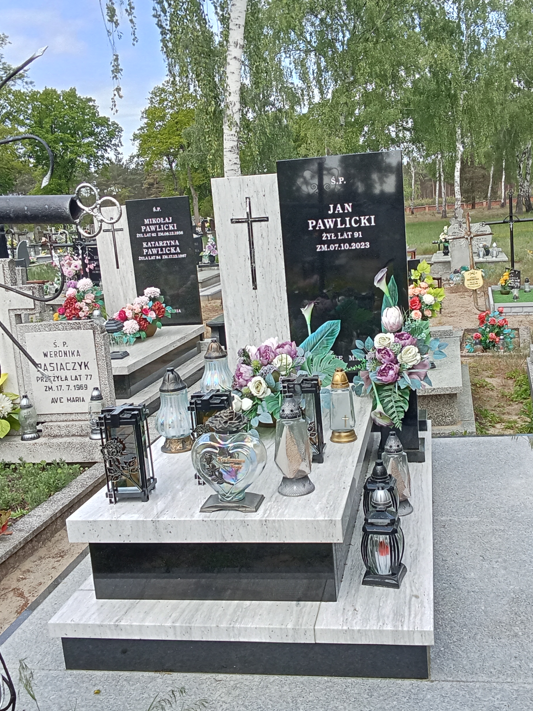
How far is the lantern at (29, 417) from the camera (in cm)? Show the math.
Edge pixels: (24, 393), (31, 440)
Actual size ≈ 26.2 cm
Apparent size = √((31 − 24)² + (440 − 393)²) = 48 px
Focal length ≈ 740 px
Depth = focal length × actual size / apparent size = 740 × 26.2 / 48 = 403.9 cm
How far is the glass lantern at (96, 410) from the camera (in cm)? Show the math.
Edge pixels: (95, 387), (95, 439)
Actual size ≈ 30.8 cm
Apparent size = 439 − 387 = 52 px
Depth = focal length × actual size / apparent size = 740 × 30.8 / 52 = 438.3 cm
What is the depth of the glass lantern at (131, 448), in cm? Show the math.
Edge pixels: (123, 405), (133, 497)
Actual size ≈ 29.8 cm
Apparent size = √((133 − 123)² + (497 − 405)²) = 93 px
Depth = focal length × actual size / apparent size = 740 × 29.8 / 93 = 237.1 cm
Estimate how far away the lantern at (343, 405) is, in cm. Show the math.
Edge pixels: (342, 369), (342, 443)
Actual size ≈ 30.5 cm
Apparent size = 443 − 369 = 74 px
Depth = focal length × actual size / apparent size = 740 × 30.5 / 74 = 305.0 cm
